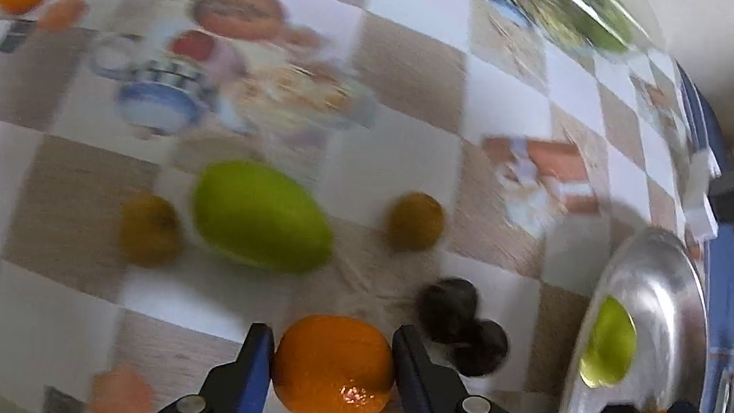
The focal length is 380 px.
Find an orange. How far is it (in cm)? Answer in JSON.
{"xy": [334, 365], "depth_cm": 10.6}
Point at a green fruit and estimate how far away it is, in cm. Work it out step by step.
Location: (252, 213)
Opposite edges: (193, 196), (332, 236)
Apparent span = √((332 - 193)² + (236 - 196)²) = 145 px
Physical span ≈ 5.1 cm
Depth = focal length × physical span / apparent span = 380 × 5.1 / 145 = 13.4 cm
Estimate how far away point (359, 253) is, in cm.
16.5
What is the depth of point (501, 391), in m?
0.170
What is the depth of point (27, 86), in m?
0.137
